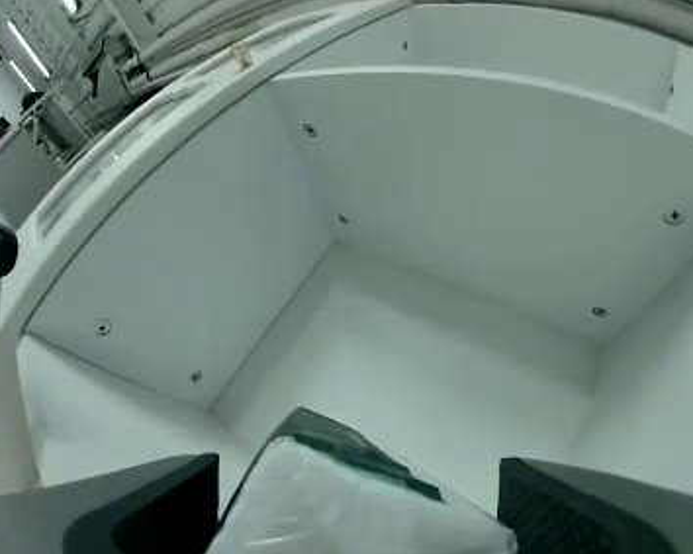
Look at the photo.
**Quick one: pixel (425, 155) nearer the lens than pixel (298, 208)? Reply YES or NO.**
YES

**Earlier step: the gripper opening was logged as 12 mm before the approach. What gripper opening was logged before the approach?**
12 mm

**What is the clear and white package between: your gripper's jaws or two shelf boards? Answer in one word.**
Jaws

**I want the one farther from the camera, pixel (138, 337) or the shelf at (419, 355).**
the shelf at (419, 355)

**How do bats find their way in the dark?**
Many bats use echolocation, making calls and listening for the echoes.

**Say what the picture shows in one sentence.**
A gripper with two dark jaws holds a plastic package with white contents and a dark green part in front of an empty white compartment with screws in its walls.

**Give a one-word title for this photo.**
Gripping

